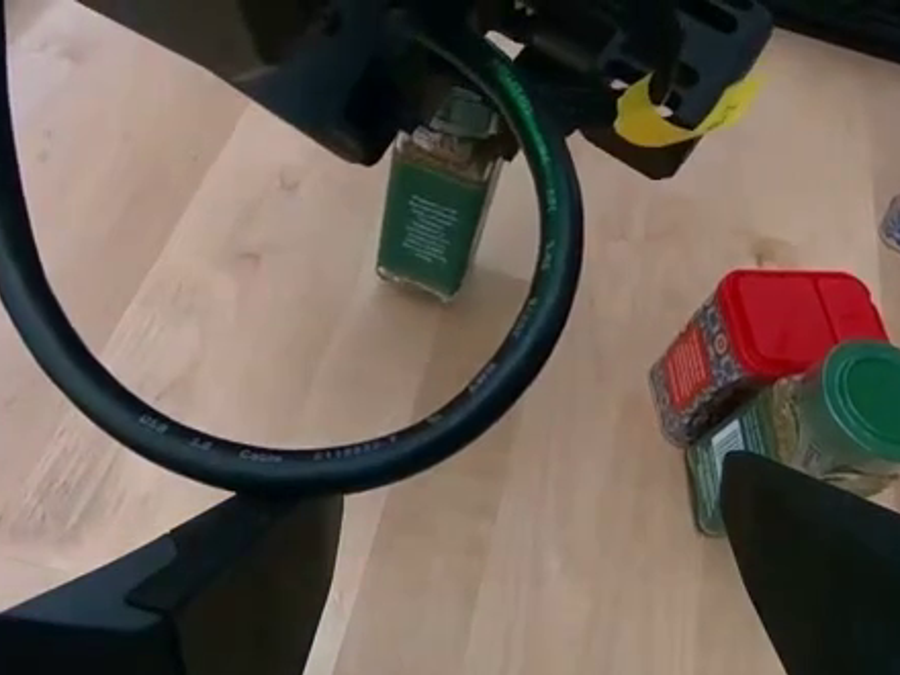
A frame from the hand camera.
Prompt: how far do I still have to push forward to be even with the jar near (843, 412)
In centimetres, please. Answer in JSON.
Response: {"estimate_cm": 9.6}

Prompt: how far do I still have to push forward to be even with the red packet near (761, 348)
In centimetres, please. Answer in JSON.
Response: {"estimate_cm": 13.8}

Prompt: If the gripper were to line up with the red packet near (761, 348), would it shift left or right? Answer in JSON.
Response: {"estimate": "right"}

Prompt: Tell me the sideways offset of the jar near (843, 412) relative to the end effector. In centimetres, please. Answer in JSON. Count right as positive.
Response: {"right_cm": 10.8}

